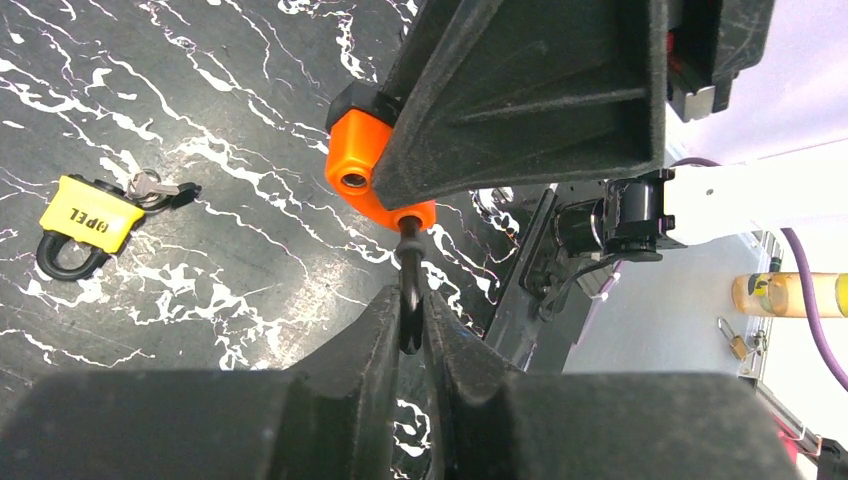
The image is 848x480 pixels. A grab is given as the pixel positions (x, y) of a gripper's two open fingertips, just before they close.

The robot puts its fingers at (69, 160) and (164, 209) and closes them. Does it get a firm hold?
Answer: No

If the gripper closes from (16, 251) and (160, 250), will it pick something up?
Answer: No

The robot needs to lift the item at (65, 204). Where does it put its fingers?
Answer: [[35, 247], [145, 193]]

